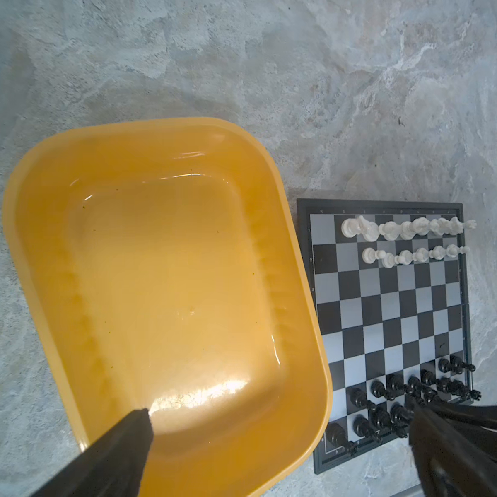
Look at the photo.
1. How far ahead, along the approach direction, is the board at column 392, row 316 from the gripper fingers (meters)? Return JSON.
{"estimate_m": 0.192}
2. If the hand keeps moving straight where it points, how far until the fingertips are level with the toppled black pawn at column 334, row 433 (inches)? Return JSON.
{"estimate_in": 4.4}
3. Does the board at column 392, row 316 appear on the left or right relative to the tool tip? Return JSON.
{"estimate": "right"}
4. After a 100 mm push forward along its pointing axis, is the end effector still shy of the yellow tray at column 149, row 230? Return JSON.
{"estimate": true}
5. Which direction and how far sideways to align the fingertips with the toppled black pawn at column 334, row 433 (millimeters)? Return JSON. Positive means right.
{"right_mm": 56}
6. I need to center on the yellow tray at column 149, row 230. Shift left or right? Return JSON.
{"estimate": "left"}
